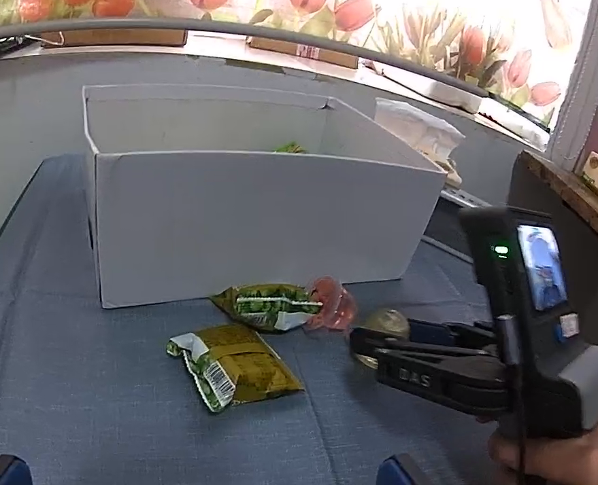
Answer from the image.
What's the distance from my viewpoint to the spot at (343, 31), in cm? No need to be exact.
60 cm
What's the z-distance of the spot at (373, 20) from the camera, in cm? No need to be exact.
60 cm
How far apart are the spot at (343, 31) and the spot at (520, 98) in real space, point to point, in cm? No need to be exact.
42 cm
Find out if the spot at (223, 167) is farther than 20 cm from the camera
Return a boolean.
true
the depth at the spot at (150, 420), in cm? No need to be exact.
21 cm
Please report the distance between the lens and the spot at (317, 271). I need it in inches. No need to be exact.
14 in
